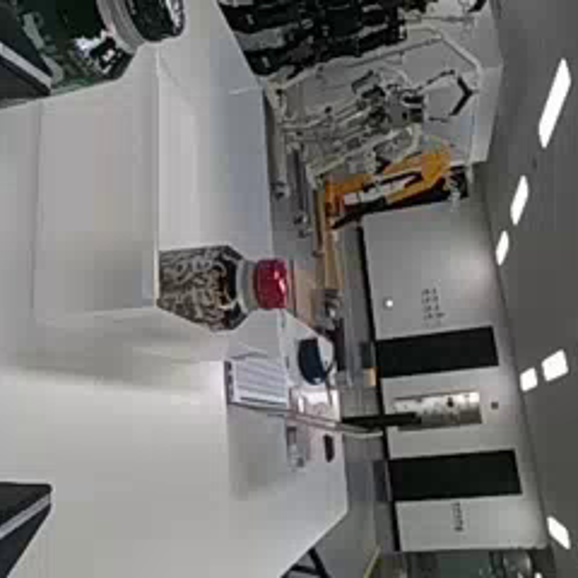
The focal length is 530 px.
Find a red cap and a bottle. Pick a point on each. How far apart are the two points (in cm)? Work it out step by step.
Red cap: at (268, 270), depth ≈ 37.9 cm
Bottle: at (220, 285), depth ≈ 37.2 cm
Gap in the image plane ≈ 3.5 cm
Depth gap = 37.9 − 37.2 = 0.7 cm
Distance = √(gap in the image plane² + depth gap²) = √(3.5² + 0.7²) = 3.6 cm
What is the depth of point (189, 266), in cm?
37.6
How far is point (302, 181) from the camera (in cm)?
546.3
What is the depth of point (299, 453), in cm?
128.2
